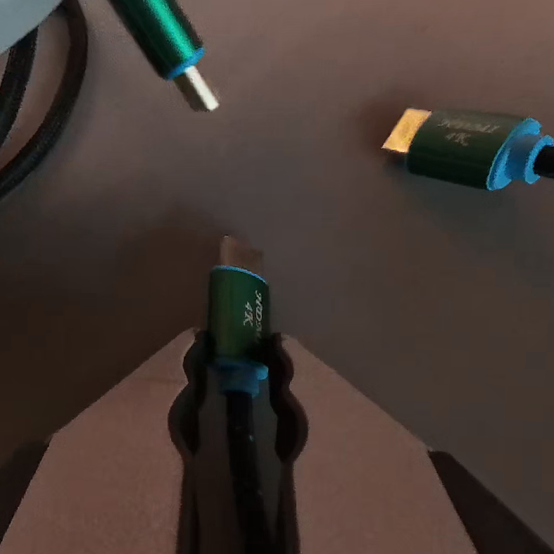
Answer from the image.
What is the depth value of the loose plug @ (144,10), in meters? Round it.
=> About 0.12 m from the camera.
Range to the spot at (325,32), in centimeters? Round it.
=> The spot at (325,32) sits about 20 cm away.
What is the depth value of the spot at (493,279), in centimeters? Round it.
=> It's roughly 15 cm from the lens.
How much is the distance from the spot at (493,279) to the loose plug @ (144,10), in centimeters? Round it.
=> Roughly 10 cm in a straight line.
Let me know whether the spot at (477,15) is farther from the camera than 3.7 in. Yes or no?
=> Yes.
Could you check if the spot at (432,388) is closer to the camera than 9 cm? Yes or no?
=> No.
